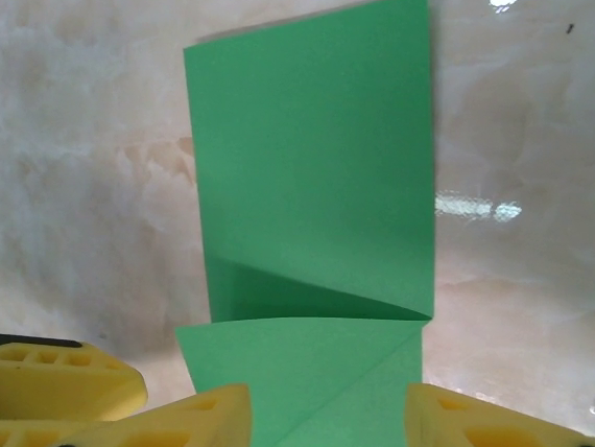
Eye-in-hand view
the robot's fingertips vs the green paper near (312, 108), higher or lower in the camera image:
lower
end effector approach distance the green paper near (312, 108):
8.4 centimetres
